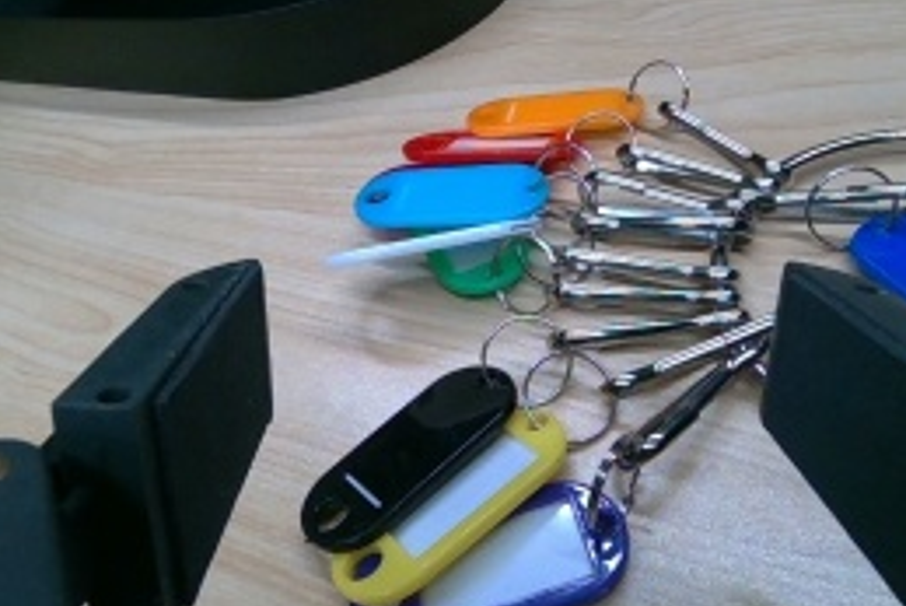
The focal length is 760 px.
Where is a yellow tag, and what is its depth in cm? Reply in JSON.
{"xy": [404, 558], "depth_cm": 12.5}
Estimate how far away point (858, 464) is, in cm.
8.3
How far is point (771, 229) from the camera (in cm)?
16.6
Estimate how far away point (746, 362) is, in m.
0.14
